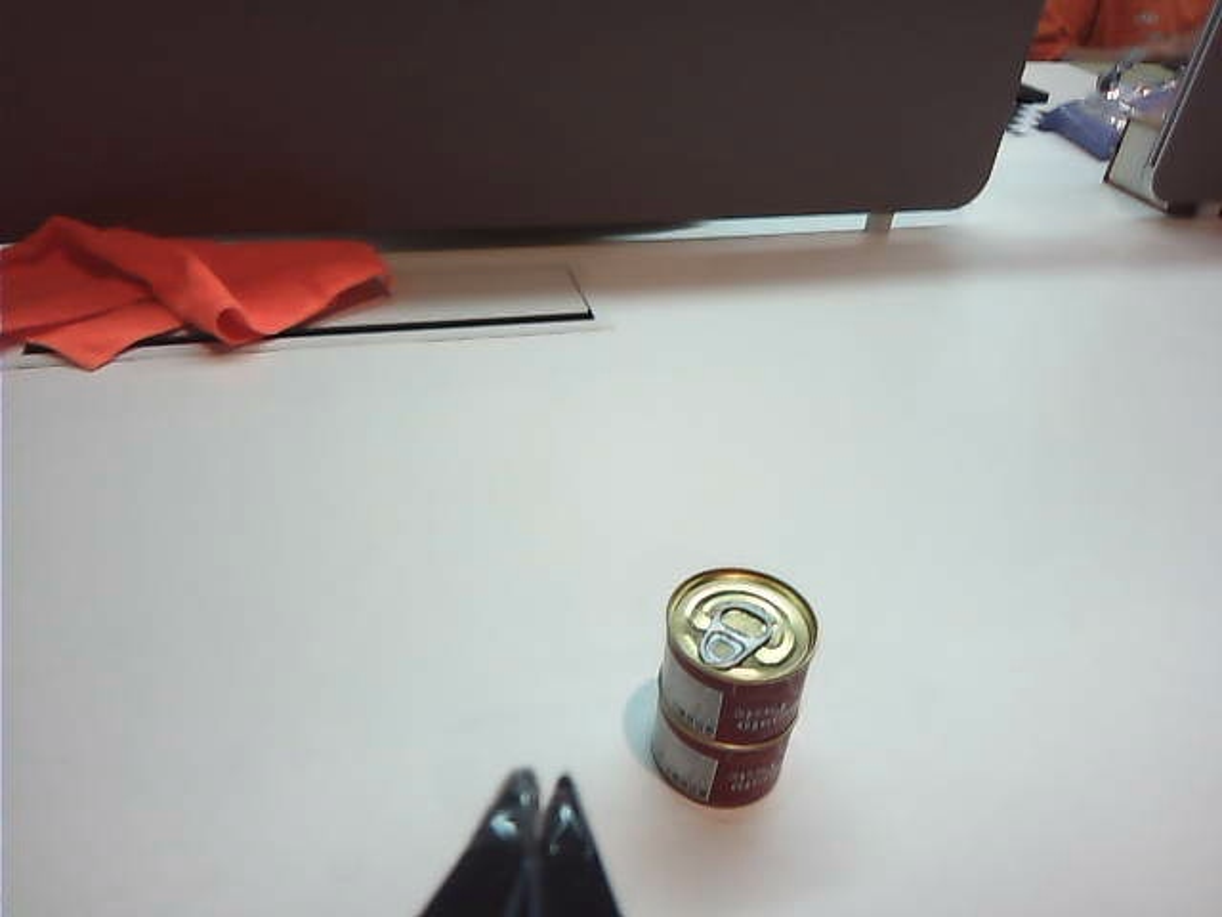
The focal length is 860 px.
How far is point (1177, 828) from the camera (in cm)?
33.6
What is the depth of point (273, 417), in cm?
51.8
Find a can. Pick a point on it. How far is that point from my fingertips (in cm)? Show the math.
Where the fingertips would meet: pixel (542, 808), depth ≈ 9.5 cm
Can: pixel (739, 629), depth ≈ 30.6 cm
Forward = object depth − fingertip depth = 30.6 − 9.5 = 21.1 cm
Right of the fingertips ≈ 4.9 cm
Down from the fingertips ≈ 2.2 cm
Total distance = √(forward² + right² + down²) = √(21.1² + 4.9² + 2.2²) = 21.8 cm
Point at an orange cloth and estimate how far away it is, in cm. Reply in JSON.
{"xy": [86, 291], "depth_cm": 60.5}
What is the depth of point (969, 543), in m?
0.469
